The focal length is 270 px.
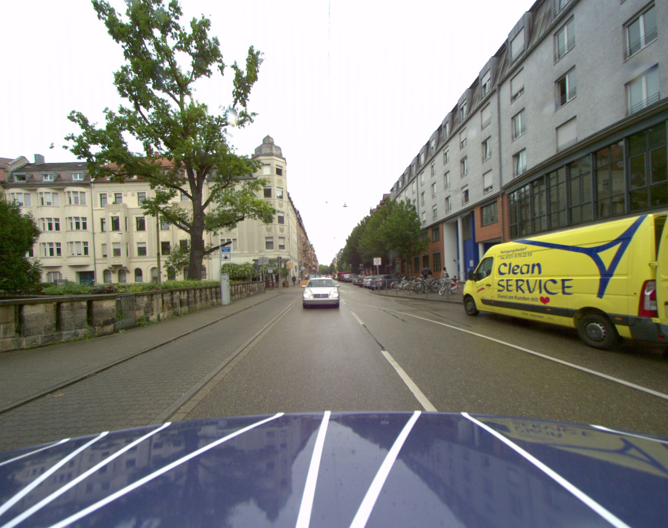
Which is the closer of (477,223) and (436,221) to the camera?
(477,223)

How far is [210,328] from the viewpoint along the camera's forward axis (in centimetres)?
869

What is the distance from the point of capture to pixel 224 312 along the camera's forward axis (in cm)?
1227

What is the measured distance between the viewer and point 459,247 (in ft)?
101

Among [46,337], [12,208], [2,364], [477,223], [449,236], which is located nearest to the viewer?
[2,364]

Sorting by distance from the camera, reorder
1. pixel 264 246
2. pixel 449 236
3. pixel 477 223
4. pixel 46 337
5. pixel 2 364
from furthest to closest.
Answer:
pixel 264 246 → pixel 449 236 → pixel 477 223 → pixel 46 337 → pixel 2 364

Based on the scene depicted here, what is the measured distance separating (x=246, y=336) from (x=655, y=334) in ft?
26.6

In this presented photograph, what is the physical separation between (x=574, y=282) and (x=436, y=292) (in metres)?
12.8

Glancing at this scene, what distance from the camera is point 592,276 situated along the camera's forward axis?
5.26 metres

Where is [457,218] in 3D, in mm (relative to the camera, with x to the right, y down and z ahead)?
(13369, -4882, 29582)

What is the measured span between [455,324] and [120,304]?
10.2 meters

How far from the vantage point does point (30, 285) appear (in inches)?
431

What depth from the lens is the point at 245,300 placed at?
60.0ft

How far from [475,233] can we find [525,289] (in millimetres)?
21438

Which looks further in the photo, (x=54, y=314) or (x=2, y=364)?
(x=54, y=314)

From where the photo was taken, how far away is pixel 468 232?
28574 millimetres

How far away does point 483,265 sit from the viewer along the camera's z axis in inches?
350

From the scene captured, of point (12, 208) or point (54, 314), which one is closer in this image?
point (54, 314)

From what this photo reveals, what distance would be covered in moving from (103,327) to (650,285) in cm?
1143

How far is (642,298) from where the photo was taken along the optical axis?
14.6ft

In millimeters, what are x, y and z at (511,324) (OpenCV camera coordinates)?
(5593, 1924, 8442)

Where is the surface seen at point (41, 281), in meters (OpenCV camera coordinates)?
(-12.83, 0.77, 11.40)

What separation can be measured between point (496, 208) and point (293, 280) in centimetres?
2969
